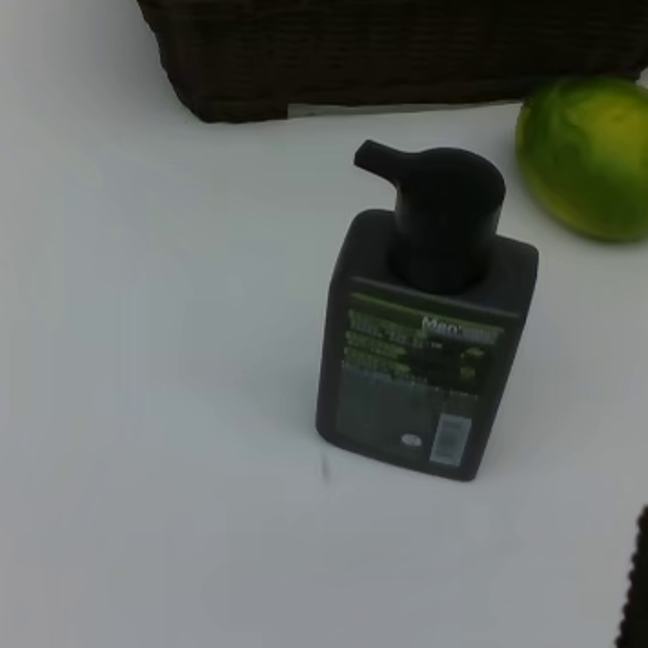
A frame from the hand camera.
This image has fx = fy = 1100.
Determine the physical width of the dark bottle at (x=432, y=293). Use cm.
6.2 centimeters
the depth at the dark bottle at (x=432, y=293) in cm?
34.7 centimeters, roughly.
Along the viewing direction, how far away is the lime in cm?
Roughly 46.1 centimeters from the viewpoint.
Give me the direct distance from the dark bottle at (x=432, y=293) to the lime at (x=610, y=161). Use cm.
Looks like 15.7 centimeters.
